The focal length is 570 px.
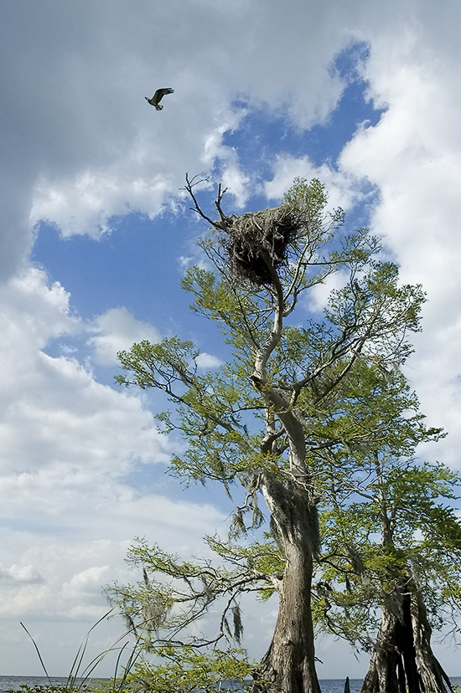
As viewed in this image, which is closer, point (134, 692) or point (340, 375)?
point (134, 692)

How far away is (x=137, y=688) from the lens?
37.0 ft

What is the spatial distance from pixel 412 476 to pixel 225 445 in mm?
6651

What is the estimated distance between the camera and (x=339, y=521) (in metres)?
18.0

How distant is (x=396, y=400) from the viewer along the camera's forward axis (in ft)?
52.2

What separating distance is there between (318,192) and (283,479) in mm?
7595

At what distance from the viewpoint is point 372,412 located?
15.5m

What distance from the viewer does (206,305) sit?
15956 millimetres

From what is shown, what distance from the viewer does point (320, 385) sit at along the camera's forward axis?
16093mm

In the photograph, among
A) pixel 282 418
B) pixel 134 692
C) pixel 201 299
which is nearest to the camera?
pixel 134 692

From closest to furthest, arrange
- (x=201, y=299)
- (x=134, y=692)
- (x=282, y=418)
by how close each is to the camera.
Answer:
(x=134, y=692) < (x=282, y=418) < (x=201, y=299)

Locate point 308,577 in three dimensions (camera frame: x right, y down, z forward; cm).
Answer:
(186, 547, 1318)

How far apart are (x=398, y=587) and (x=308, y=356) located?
7.24 m

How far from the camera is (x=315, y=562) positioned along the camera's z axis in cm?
1475

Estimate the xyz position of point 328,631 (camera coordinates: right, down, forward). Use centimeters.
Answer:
(304, 889, 1727)

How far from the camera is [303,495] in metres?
13.7

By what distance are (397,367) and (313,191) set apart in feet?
18.0

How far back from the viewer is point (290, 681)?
465 inches

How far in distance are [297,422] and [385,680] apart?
10.3 m

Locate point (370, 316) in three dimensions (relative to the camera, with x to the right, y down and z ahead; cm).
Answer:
(378, -80, 1520)

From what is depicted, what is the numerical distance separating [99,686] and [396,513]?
10.6 meters

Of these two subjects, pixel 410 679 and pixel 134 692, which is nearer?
pixel 134 692
